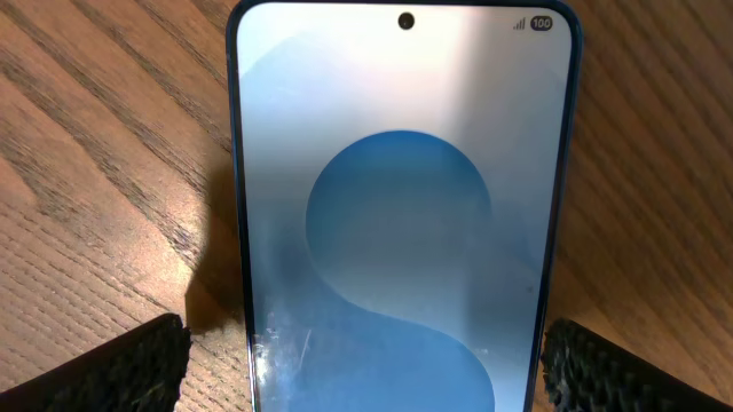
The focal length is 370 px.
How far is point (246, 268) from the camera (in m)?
0.090
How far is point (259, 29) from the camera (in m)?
0.076
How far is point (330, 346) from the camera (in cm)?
9.5
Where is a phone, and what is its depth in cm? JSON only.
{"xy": [403, 101], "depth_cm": 8.0}
